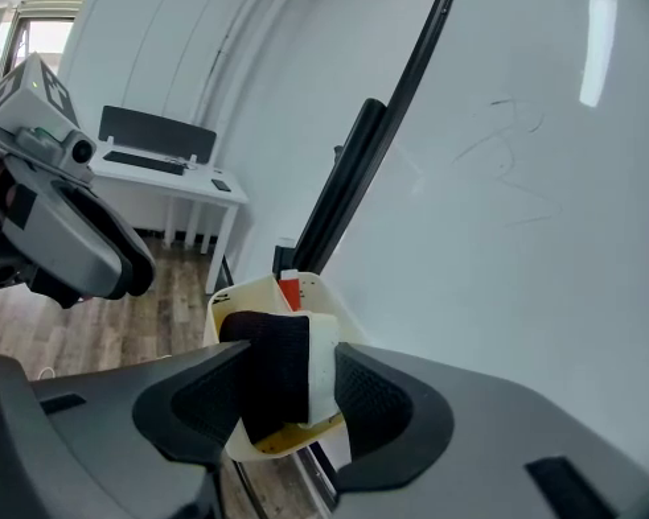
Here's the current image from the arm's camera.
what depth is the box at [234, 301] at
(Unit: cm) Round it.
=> 15 cm
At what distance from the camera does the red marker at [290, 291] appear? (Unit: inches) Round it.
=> 6 in
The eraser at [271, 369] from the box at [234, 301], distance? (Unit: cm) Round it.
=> 8 cm
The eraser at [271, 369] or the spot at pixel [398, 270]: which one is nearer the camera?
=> the eraser at [271, 369]
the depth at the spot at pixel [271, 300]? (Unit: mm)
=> 157 mm
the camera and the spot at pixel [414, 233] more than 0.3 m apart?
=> no
